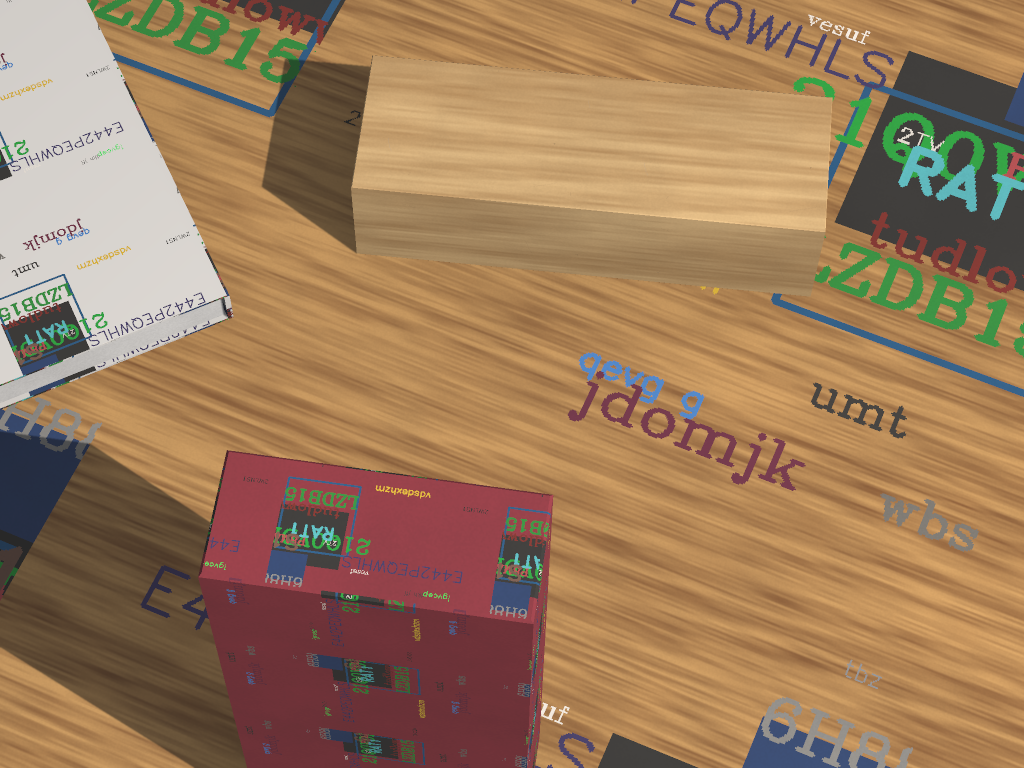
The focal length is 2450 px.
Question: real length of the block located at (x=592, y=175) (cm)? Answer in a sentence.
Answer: Based on the photo, the length of the block located at (x=592, y=175) is estimated at 16.6 centimetres.

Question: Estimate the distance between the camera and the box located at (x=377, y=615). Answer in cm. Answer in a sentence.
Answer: From the lens, the box located at (x=377, y=615) is about 64.0 centimetres away.

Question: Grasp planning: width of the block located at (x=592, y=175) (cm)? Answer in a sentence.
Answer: Width-wise, the block located at (x=592, y=175) comes in at 7.2 centimetres.

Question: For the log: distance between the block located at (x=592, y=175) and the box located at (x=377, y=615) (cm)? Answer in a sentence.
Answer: The straight-line distance between the block located at (x=592, y=175) and the box located at (x=377, y=615) is 26.8 centimetres.

